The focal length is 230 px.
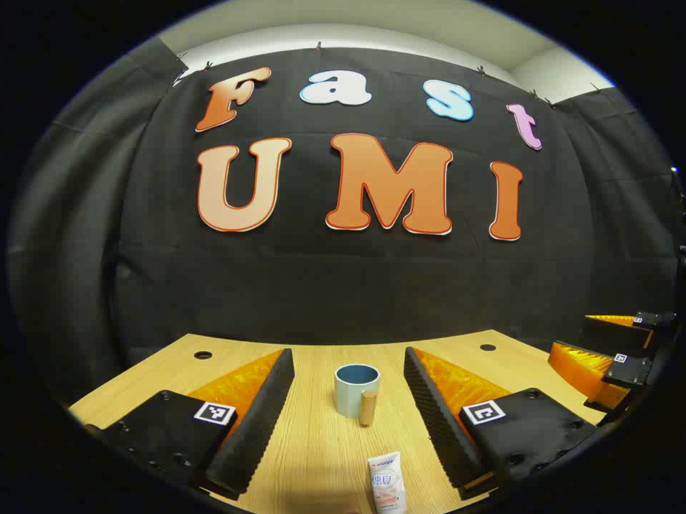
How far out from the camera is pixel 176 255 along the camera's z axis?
21.82 inches

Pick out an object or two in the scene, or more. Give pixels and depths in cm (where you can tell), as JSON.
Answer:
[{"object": "cup", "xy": [356, 390], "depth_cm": 26.5}, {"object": "paste", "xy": [387, 483]}]

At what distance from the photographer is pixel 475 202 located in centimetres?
57.4

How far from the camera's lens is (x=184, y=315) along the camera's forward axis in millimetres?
567

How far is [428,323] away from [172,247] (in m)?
0.807

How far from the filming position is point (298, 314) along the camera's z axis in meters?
0.583

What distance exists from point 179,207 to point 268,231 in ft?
1.033

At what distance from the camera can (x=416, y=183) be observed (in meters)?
0.568

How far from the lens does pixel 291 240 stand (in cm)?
57.1

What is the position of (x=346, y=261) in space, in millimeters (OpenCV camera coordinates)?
(9, 14, 583)

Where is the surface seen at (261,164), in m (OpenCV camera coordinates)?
(-0.219, -0.281, 0.531)

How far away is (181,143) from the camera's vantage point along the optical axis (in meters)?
0.527

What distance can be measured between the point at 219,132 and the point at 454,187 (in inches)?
29.21

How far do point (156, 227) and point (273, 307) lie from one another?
493 millimetres

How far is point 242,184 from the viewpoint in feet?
1.757
